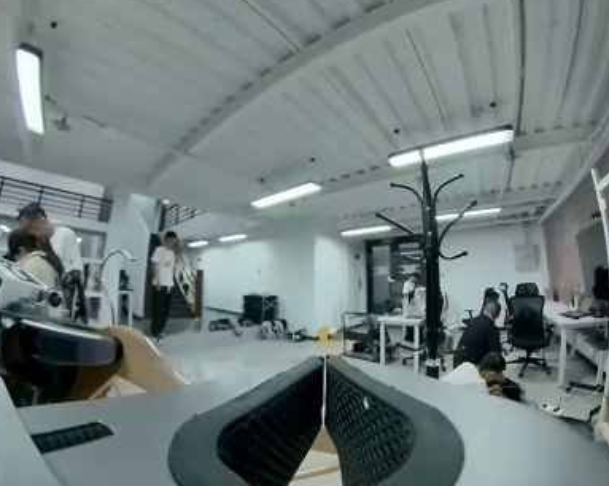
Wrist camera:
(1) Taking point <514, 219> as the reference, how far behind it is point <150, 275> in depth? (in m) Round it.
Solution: 1.1m
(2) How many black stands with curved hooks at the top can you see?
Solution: There is one.
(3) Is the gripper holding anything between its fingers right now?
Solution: No, the gripper's fingers are not holding anything.
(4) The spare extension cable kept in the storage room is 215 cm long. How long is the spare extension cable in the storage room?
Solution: 215 cm
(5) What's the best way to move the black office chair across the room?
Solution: Roll it by its backrest.
